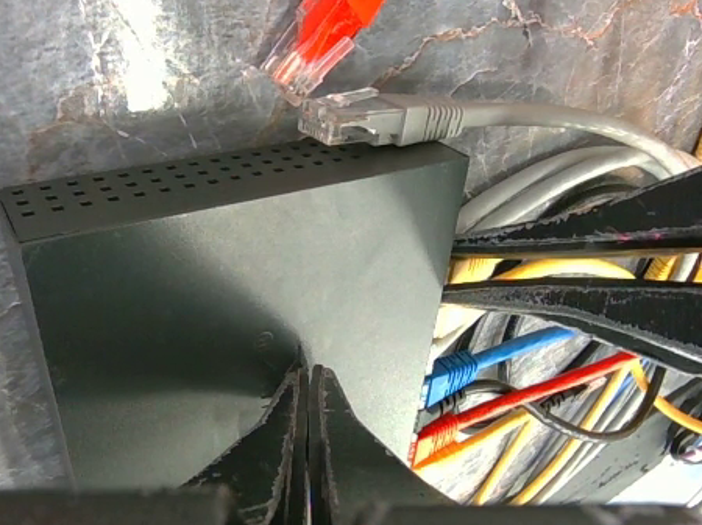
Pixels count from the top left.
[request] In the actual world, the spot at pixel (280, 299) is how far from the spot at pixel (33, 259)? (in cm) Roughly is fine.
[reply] Looks like 5 cm.
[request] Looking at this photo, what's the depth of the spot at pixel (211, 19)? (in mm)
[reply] I'd estimate 122 mm.
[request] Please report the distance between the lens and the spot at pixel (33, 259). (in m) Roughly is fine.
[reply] The camera is 0.10 m from the spot at pixel (33, 259).
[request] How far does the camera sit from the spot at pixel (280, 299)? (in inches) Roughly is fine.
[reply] About 5 in.
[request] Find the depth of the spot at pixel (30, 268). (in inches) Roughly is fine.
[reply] About 4 in.
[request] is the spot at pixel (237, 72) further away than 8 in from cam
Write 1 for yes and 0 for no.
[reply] 0
